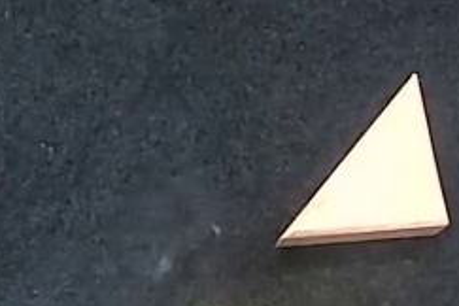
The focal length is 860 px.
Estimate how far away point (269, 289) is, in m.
0.175
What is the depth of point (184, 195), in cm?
18.0
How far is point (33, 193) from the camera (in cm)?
17.9
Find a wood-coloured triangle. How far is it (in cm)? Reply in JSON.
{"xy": [376, 176], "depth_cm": 17.6}
